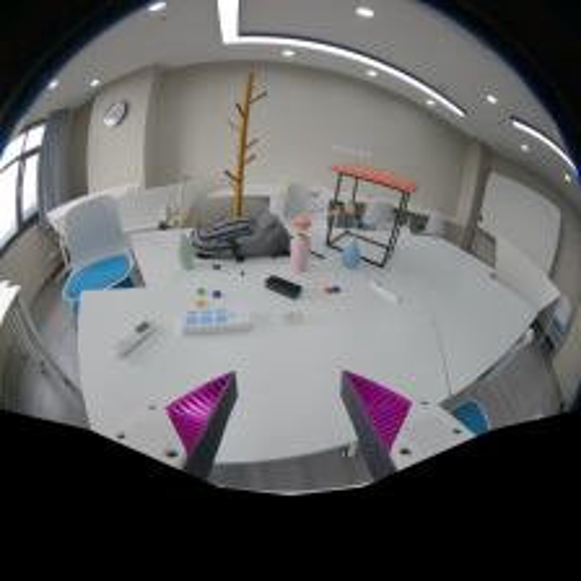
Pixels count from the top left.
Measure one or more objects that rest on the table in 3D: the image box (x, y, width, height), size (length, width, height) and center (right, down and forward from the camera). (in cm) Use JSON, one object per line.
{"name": "white remote control", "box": [182, 309, 70, 26], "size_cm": [20.5, 7.4, 3.2], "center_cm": [-22.2, 9.4, 65.1]}

